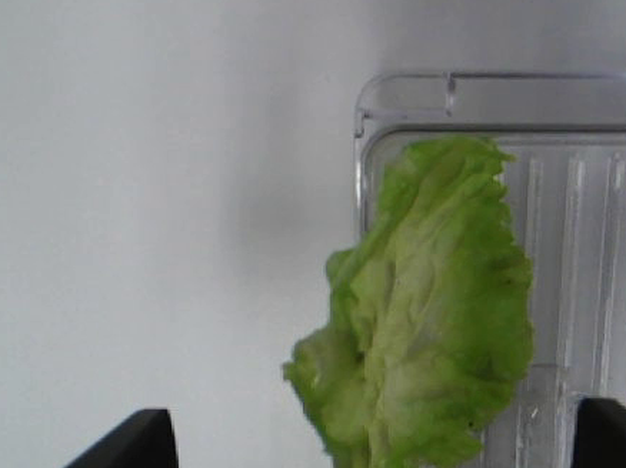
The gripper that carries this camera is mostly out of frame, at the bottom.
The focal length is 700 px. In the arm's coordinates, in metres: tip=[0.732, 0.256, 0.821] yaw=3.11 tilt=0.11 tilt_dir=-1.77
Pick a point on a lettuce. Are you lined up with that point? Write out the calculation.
Lettuce: pixel (419, 355)
Where the gripper would land: (367, 409)
Gap right in the image ≈ 0.015 m
Gap up in the image ≈ -0.009 m, ignoring height (the point only appears above the landing spot because of the viewpoint)
Image right, in the arm's axes = (cos(yaw), sin(yaw)) = (cos(3.11), sin(3.11)) = (-1.000, 0.032)
Image up, in the arm's axes = (-sin(yaw), cos(yaw)) = (-0.032, -1.000)
Move = gap right × image right + gap up × image up = 0.015 × (-1.000, 0.032) + (-0.009) × (-0.032, -1.000) = (-0.015, 0.009) m
Target = tip + move = (0.732, 0.256) + (-0.015, 0.009) = (0.717, 0.265) m
Length of the move = √((-0.015)² + 0.009²) = 0.017 m
Lined up (within 0.02 m)? 0.017 < 0.02, so yes
